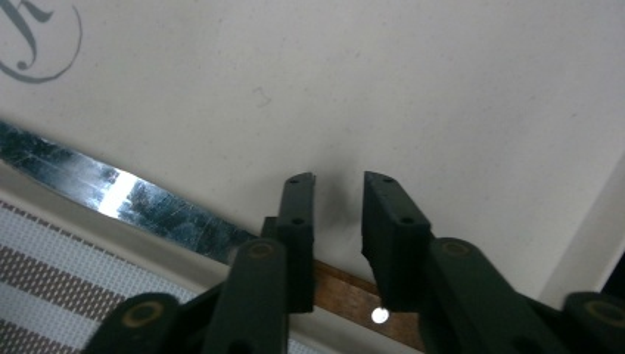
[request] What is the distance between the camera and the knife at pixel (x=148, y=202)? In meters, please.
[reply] About 0.107 m.
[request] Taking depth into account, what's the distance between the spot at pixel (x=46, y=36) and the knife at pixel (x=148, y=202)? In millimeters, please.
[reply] About 60 mm.
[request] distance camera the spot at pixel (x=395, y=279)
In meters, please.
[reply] About 0.075 m.
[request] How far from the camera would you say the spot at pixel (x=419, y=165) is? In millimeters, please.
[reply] About 121 mm.
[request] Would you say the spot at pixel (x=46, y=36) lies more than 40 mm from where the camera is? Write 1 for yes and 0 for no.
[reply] 1
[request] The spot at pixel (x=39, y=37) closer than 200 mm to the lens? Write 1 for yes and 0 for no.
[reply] 1
